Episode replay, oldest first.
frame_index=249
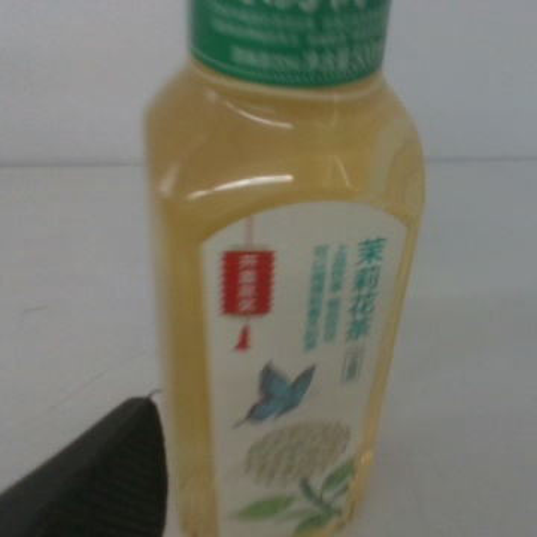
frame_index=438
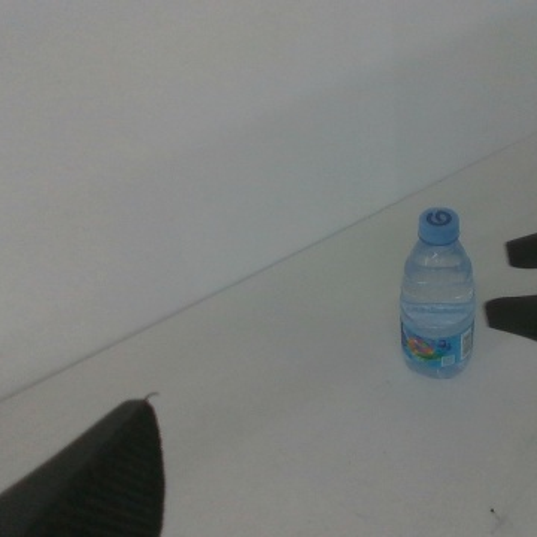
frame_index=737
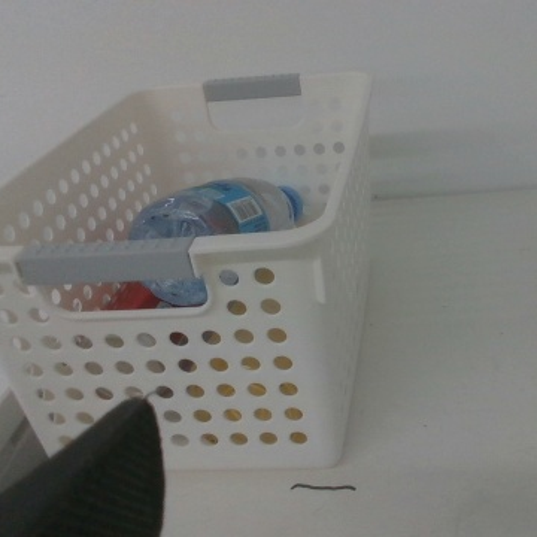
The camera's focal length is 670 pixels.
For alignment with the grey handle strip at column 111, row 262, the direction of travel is left.
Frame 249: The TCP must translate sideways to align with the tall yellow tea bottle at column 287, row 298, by 1.7 centimeters left.
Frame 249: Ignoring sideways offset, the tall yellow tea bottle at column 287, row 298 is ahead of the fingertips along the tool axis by 3.1 centimeters.
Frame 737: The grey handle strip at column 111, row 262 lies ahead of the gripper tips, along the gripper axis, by 14.6 centimeters.
